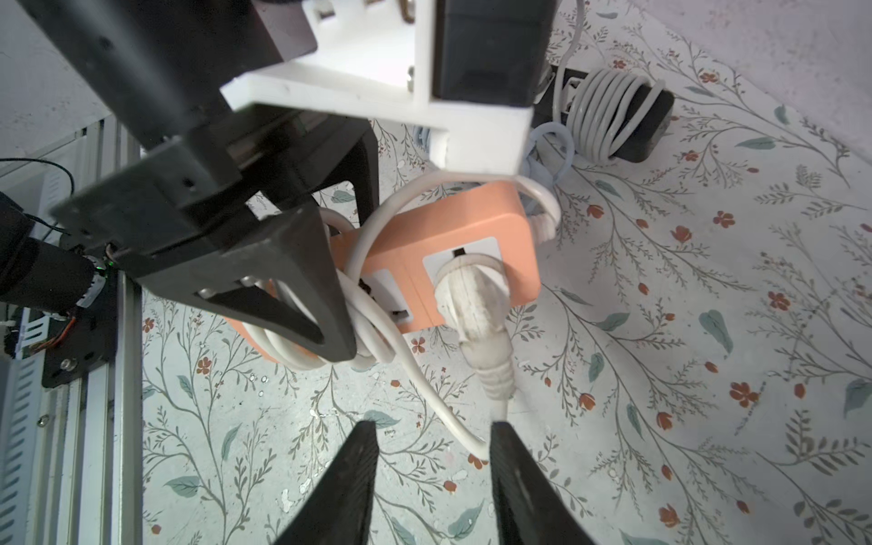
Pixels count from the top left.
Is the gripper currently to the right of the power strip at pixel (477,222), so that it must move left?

No.

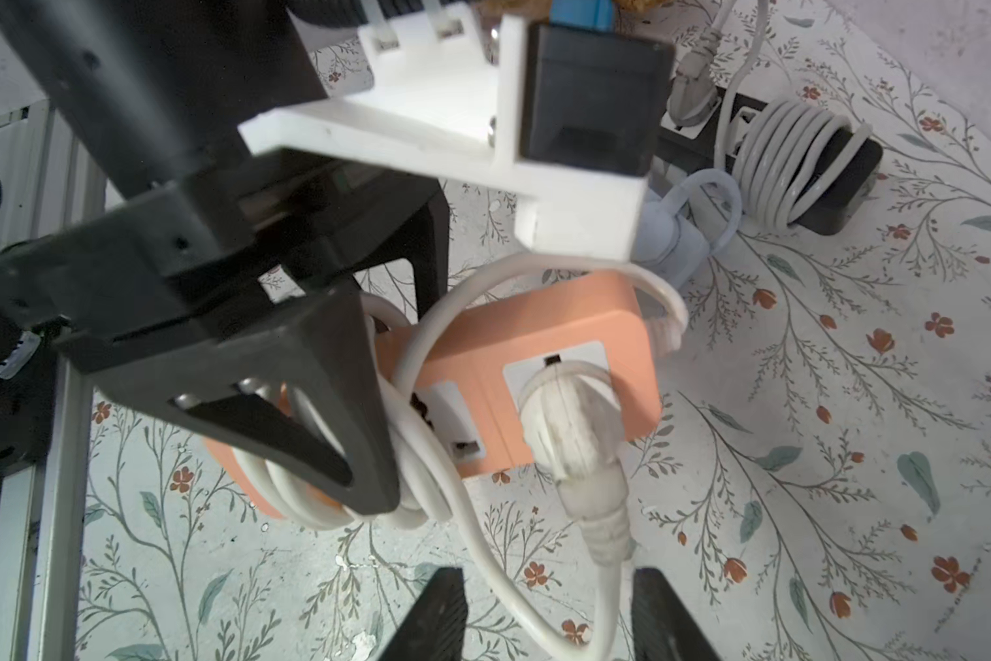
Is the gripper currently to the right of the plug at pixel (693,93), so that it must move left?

No.

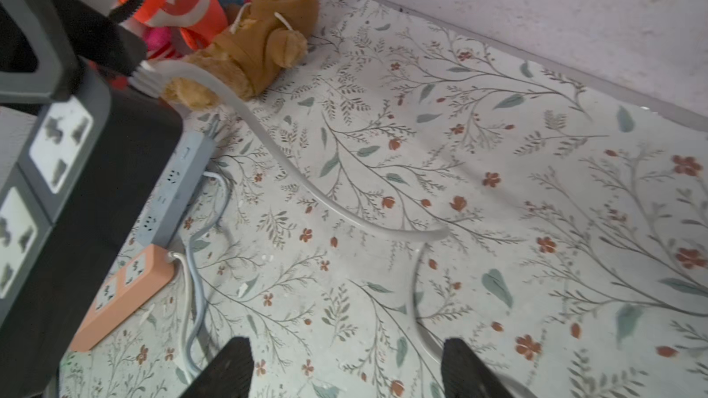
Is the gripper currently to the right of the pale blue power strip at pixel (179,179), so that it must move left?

Yes.

